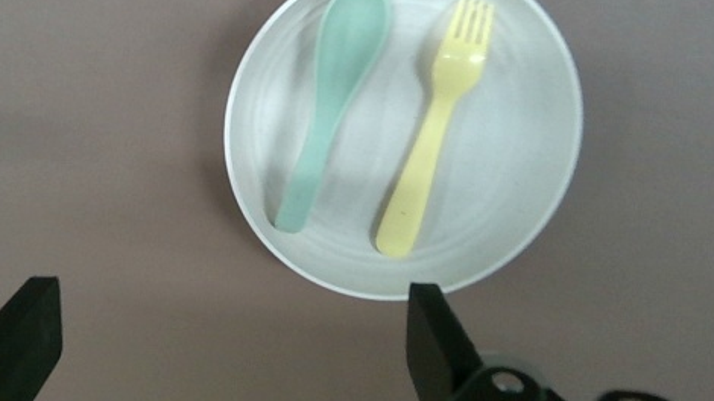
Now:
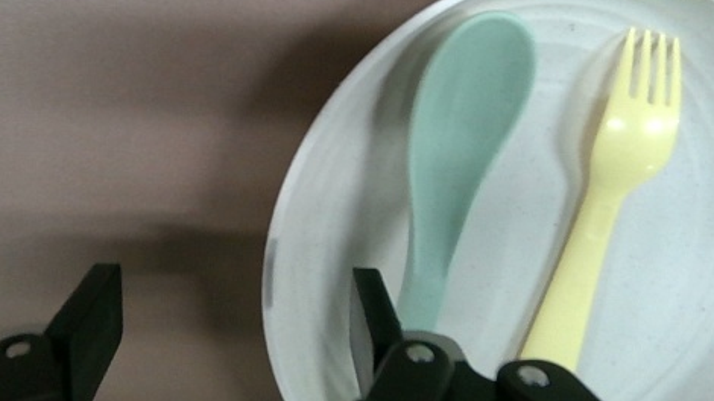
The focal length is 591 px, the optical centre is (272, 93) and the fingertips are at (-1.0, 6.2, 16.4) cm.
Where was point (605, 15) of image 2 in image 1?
out of view
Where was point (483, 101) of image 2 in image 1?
[358, 34]
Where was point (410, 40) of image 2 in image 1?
out of view
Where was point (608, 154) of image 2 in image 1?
[442, 73]
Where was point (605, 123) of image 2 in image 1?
[439, 54]
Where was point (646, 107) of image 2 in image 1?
[464, 45]
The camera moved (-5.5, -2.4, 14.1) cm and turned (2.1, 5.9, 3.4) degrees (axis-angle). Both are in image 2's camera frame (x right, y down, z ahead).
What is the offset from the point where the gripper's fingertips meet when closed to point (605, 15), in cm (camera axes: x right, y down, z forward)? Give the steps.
Same point in image 1: out of view, so can't triangulate
Estimated depth ~ 20.1 cm
Right of the camera ~ 11.5 cm
Down from the camera ~ -2.7 cm
From the fingertips = (right, down, depth) - fingertips = (11.5, -2.7, 20.1) - (-1.0, 6.2, 16.4) = (12.5, -8.9, 3.7) cm
Between the fingers? no
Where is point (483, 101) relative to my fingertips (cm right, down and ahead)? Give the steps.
Same point in image 1: (358, 34)
Lens distortion: small
Without the rotation = (358, 34) rotated by (-2.1, -5.9, -3.4) degrees = (293, 53)
Parallax in x = 293 - 483 = -190 px
Pixels from centre = 293 - 272 = 21 px
Depth = (focal length * move right - pixels from centre * move ahead) / parallax = (591 * (-5.5) - 21 * 14.1) / (-190) = (-3250.5 - 296.1) / (-190) = -3546.6 / (-190) = 18.7 cm
Right of the camera = (x - centre x) * depth / focal length = (483 - 272) * 18.7 / 591 = 6.7 cm
Down from the camera = (y - centre y) * depth / focal length = (101 - 93) * 18.7 / 591 = 0.3 cm
From the fingertips = (right, down, depth) - fingertips = (6.7, 0.3, 18.7) - (-1.0, 6.2, 16.4) = (7.7, -5.9, 2.3) cm
Between the fingers? no
